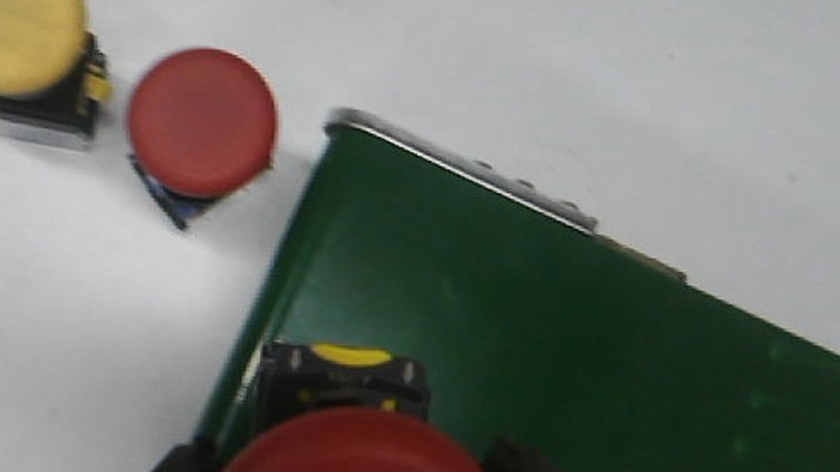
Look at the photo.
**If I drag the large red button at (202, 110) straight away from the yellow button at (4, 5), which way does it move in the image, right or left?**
Right

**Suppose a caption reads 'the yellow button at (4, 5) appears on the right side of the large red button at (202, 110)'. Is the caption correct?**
No

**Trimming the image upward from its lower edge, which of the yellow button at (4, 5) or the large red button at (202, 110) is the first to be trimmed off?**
The large red button

